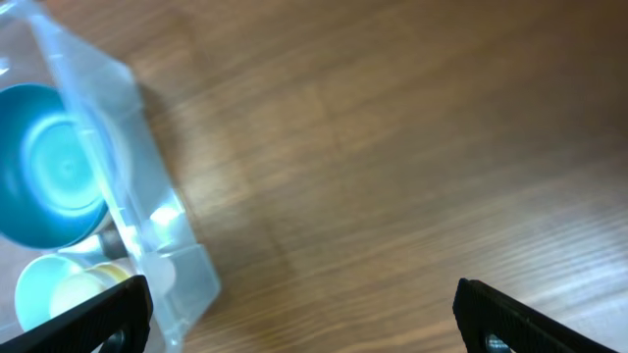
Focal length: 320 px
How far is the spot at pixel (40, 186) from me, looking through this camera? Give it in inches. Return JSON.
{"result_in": 17.0}
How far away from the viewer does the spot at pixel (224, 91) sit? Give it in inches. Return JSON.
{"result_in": 16.3}
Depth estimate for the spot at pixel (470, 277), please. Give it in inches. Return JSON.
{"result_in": 14.3}
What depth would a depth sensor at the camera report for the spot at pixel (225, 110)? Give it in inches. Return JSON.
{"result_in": 16.3}
